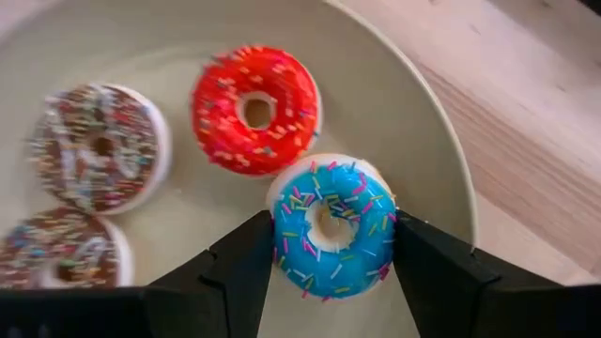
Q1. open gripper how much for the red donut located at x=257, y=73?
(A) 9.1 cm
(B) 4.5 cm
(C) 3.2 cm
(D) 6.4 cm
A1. (B) 4.5 cm

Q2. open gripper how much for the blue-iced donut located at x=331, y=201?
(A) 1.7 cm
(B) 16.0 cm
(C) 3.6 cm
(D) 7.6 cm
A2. (C) 3.6 cm

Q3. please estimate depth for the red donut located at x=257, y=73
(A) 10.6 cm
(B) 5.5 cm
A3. (A) 10.6 cm

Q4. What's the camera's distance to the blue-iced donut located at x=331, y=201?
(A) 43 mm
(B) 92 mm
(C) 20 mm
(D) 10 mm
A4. (B) 92 mm

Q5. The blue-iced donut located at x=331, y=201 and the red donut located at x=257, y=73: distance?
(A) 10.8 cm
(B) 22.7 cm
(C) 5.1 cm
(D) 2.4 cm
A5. (C) 5.1 cm

